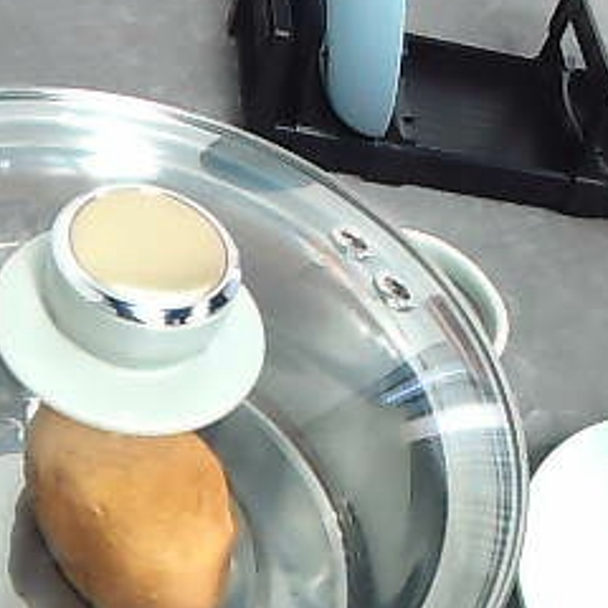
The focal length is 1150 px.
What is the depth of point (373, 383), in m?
0.393
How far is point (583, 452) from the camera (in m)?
0.534
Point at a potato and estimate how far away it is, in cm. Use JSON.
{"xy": [135, 513], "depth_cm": 34.0}
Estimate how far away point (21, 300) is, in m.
0.291
